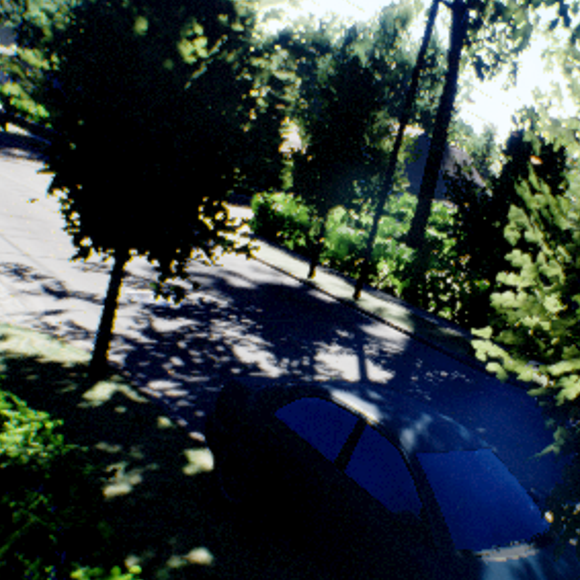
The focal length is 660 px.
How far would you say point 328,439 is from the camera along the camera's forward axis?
6.28 m

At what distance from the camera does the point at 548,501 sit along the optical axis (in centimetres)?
409

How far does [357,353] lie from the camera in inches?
575

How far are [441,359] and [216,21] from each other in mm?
10268

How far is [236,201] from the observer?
1691 inches

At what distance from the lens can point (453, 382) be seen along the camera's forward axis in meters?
14.1

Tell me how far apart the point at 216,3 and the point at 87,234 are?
341cm

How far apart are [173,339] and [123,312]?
1.49 metres

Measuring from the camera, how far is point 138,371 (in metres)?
10.7

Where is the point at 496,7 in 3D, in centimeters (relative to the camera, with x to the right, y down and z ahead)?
(101, -137, 308)

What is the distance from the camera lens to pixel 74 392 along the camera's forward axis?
927 centimetres

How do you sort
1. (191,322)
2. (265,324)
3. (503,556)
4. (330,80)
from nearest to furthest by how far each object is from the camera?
(503,556) < (191,322) < (265,324) < (330,80)

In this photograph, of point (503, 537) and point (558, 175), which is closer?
point (503, 537)

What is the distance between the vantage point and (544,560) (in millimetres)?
5230

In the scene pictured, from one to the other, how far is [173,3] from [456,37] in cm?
1858

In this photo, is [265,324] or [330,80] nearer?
[265,324]

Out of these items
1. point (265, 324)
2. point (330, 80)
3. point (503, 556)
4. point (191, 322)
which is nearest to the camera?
point (503, 556)

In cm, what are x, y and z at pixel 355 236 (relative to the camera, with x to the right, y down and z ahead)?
(259, -194, 2427)

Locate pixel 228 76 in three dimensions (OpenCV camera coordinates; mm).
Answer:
(-661, -2621, 8536)

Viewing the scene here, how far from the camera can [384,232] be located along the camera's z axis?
111ft

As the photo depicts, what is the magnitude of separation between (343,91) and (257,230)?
32.9ft

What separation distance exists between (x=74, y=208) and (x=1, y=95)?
6559 cm

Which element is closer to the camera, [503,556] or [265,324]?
[503,556]
